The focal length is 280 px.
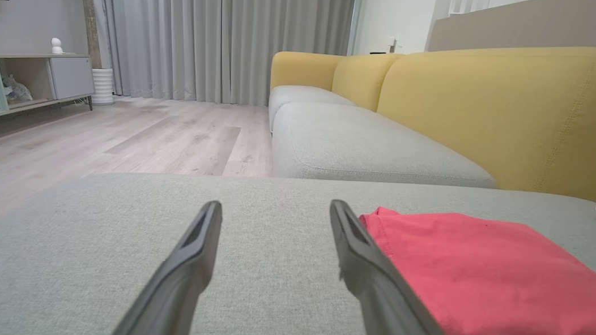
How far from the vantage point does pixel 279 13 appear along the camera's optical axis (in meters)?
3.33

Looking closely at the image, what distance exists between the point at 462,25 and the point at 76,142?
7.573ft

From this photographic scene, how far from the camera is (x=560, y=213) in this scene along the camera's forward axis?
0.46 meters

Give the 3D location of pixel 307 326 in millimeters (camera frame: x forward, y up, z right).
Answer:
(202, -120, 7)

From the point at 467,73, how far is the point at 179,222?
1.06m

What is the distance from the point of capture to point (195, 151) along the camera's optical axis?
66.10 inches

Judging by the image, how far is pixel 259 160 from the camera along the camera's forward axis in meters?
1.67

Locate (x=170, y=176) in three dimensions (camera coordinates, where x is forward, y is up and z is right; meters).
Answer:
(0.450, -0.015, -0.214)

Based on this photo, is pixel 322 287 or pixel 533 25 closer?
pixel 322 287

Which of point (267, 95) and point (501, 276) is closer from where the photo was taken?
point (501, 276)

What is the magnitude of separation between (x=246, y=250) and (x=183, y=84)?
11.976ft

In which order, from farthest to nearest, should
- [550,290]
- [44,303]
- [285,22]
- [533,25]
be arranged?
[285,22] → [533,25] → [550,290] → [44,303]

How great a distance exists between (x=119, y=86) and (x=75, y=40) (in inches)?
33.68

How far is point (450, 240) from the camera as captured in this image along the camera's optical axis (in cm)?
27.1

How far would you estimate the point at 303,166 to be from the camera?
0.70m

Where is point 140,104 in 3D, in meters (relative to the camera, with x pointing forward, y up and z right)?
(2.911, 0.687, -1.710)

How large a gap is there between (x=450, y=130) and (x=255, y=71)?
2.90 meters

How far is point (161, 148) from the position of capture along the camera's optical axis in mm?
1676

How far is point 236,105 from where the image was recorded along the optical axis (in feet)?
11.31

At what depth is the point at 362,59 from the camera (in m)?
2.08

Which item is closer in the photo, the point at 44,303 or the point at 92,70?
the point at 44,303

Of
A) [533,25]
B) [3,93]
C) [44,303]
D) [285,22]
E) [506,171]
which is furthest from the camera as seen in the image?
[285,22]

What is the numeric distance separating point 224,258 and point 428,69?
1.27 m
